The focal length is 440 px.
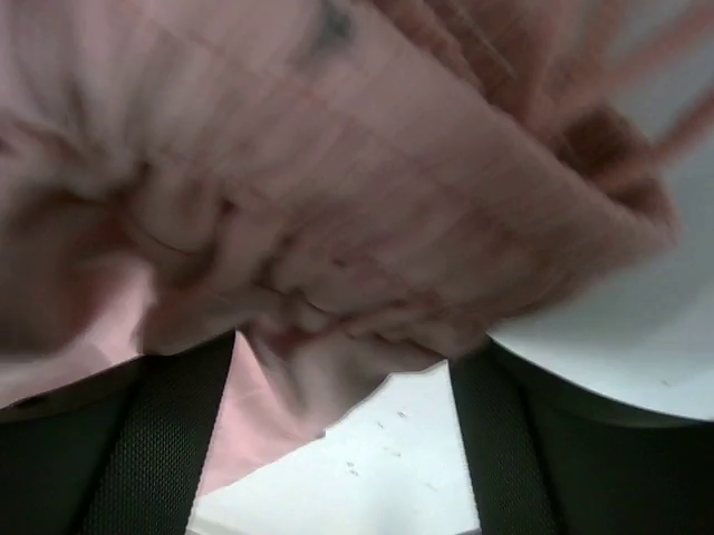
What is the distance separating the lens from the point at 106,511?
0.075 metres

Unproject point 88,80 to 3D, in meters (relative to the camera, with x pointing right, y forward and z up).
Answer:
(-0.048, 0.076, 0.034)

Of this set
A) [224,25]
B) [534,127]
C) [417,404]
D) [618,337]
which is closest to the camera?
[224,25]

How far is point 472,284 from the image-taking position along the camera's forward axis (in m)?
0.096

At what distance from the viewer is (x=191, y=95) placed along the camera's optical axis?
0.074 m

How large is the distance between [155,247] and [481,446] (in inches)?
3.66

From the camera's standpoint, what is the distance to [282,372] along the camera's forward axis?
12.6 centimetres

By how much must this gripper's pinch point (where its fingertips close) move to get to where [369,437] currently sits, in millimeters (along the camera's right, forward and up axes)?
(13, 92, -74)

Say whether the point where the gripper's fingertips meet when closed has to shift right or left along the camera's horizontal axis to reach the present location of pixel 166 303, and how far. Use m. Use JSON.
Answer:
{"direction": "left", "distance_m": 0.042}

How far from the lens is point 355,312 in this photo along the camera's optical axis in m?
0.106

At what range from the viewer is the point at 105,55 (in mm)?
72

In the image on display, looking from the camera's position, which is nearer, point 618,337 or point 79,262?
point 79,262

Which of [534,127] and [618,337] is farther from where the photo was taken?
[618,337]

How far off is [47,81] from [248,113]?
38mm

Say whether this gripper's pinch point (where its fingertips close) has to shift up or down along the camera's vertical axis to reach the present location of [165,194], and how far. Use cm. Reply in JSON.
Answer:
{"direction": "up", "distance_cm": 3.4}

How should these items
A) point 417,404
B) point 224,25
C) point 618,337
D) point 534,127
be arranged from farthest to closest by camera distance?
point 417,404 → point 618,337 → point 534,127 → point 224,25

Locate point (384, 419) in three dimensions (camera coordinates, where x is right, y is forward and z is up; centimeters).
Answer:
(1.4, 22.0, -7.3)

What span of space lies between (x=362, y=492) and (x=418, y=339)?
0.845 ft

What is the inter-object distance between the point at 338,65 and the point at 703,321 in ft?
0.389

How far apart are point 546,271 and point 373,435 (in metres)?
0.171

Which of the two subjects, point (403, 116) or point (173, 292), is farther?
point (173, 292)

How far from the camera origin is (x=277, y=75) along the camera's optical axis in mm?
71

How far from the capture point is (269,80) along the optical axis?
0.236ft

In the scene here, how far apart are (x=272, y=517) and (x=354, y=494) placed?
212mm

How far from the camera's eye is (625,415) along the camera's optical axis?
68 millimetres

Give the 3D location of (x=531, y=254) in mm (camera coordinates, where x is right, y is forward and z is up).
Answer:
(37, 92, 4)

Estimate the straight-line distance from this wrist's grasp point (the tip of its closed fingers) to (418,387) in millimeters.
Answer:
59
